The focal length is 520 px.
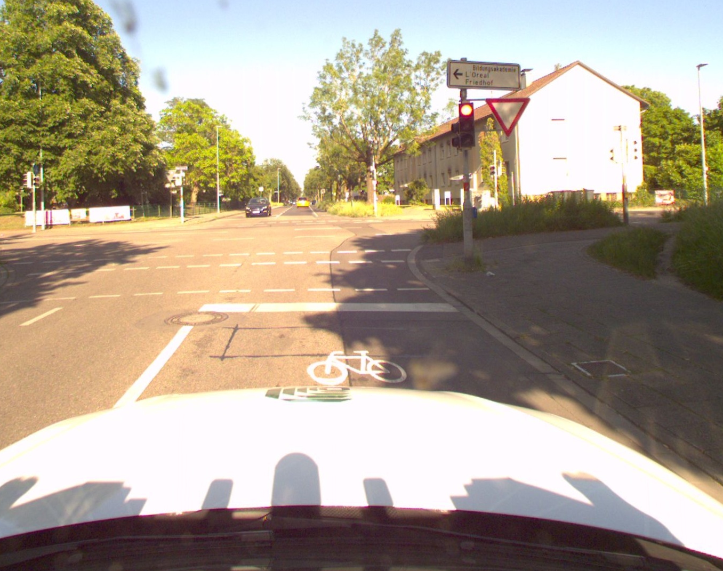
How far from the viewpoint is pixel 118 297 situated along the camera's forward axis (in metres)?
7.72

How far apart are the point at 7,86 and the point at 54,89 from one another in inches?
167

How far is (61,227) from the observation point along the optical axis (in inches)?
1130

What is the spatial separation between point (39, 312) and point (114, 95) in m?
29.7

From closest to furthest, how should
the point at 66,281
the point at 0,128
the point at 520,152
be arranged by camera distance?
the point at 66,281 → the point at 0,128 → the point at 520,152

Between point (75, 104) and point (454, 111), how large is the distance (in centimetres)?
2504

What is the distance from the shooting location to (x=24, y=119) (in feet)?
84.5

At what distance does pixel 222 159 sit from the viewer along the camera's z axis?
169ft

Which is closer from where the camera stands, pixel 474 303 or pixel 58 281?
pixel 474 303

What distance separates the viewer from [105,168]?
26.6 m

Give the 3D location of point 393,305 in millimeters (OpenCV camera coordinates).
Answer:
(387, 240, 7283)

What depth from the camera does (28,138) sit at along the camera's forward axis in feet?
87.1

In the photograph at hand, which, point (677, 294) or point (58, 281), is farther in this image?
point (58, 281)

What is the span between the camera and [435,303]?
751 centimetres

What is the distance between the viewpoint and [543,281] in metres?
8.40

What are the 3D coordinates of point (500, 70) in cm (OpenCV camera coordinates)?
(262, -403, 965)

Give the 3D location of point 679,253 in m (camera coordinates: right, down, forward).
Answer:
(4.47, -0.52, 8.04)

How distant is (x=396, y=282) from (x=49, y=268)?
8297 mm

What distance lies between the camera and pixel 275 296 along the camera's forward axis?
776 cm

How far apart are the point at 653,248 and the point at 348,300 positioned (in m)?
6.39

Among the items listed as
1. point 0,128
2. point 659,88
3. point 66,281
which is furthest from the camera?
point 659,88

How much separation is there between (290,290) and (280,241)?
838 centimetres

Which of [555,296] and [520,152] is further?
[520,152]
